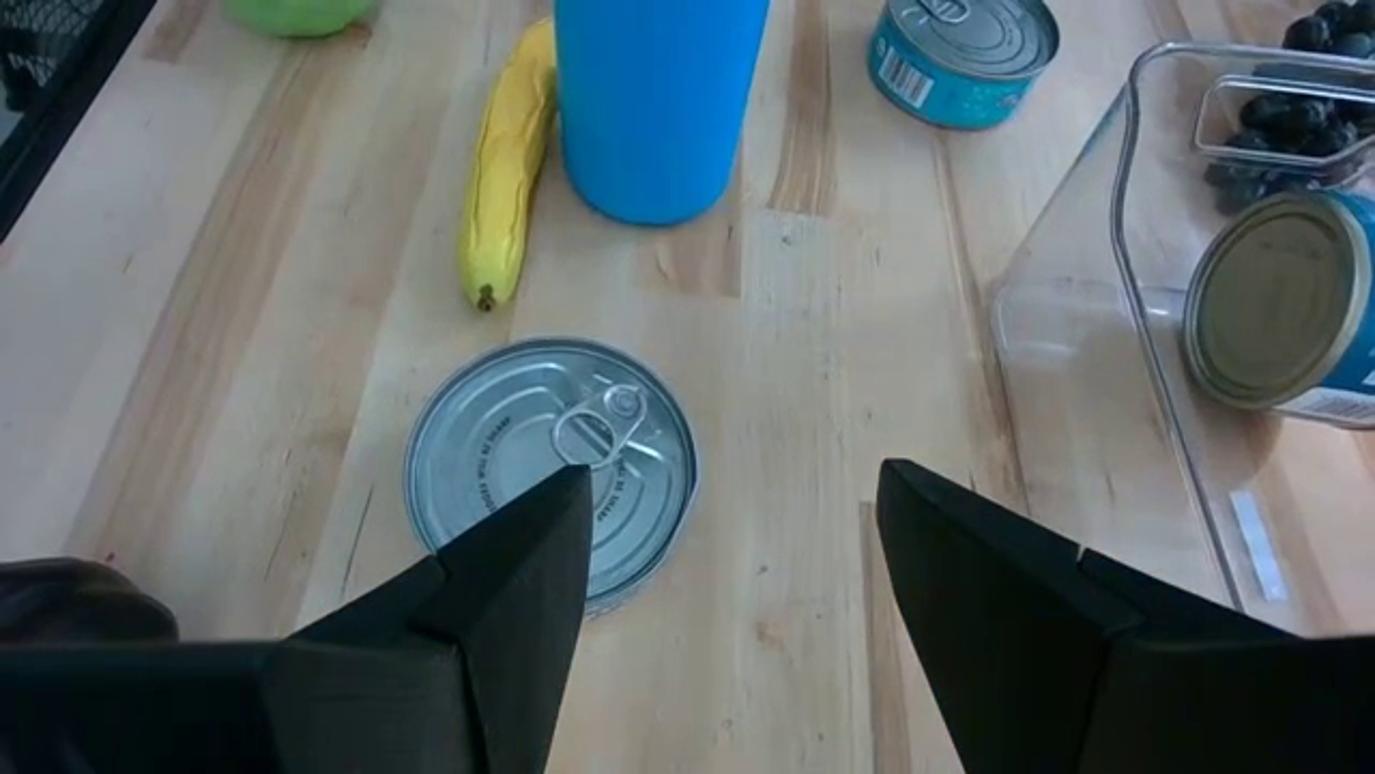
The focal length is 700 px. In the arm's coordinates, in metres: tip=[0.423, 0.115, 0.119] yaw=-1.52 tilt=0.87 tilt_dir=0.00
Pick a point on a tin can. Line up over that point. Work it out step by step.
Tin can: pixel (555, 405)
Spot straight below the gripper: (693, 637)
Offset right in the picture ≈ -0.046 m
Offset up in the picture ≈ 0.062 m
Picture right, in the arm's axes = (cos(yaw), sin(yaw)) = (cos(-1.52), sin(-1.52)) = (0.051, -0.999)
Picture up, in the arm's axes = (-sin(yaw), cos(yaw)) = (0.999, 0.051)
Move = offset right * picture right + offset up * picture up = -0.046 * (0.051, -0.999) + 0.062 * (0.999, 0.051) = (0.060, 0.049) m
New position = tip + move = (0.423, 0.115) + (0.060, 0.049) = (0.483, 0.164) m
Length of the move = sqrt(0.060^2 + 0.049^2) = 0.077 m
Lined up before moving (within 0.02 m)? 0.077 >= 0.02, so no
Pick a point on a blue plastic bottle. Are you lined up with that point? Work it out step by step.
Blue plastic bottle: pixel (656, 54)
Spot straight below the gripper: (693, 637)
Offset right in the picture ≈ -0.018 m
Offset up in the picture ≈ 0.156 m
Picture right, in the arm's axes = (cos(yaw), sin(yaw)) = (cos(-1.52), sin(-1.52)) = (0.051, -0.999)
Picture up, in the arm's axes = (-sin(yaw), cos(yaw)) = (0.999, 0.051)
Move = offset right * picture right + offset up * picture up = -0.018 * (0.051, -0.999) + 0.156 * (0.999, 0.051) = (0.155, 0.026) m
New position = tip + move = (0.423, 0.115) + (0.155, 0.026) = (0.578, 0.141) m
Length of the move = sqrt(0.155^2 + 0.026^2) = 0.157 m
Lined up (within 0.02 m)? 0.157 >= 0.02, so no
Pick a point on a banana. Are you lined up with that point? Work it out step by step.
Banana: pixel (518, 117)
Spot straight below the gripper: (693, 637)
Offset right in the picture ≈ -0.070 m
Offset up in the picture ≈ 0.181 m
Picture right, in the arm's axes = (cos(yaw), sin(yaw)) = (cos(-1.52), sin(-1.52)) = (0.051, -0.999)
Picture up, in the arm's axes = (-sin(yaw), cos(yaw)) = (0.999, 0.051)
Move = offset right * picture right + offset up * picture up = -0.070 * (0.051, -0.999) + 0.181 * (0.999, 0.051) = (0.177, 0.079) m
New position = tip + move = (0.423, 0.115) + (0.177, 0.079) = (0.600, 0.194) m
Length of the move = sqrt(0.177^2 + 0.079^2) = 0.194 m
Lined up (within 0.02 m)? 0.194 >= 0.02, so no
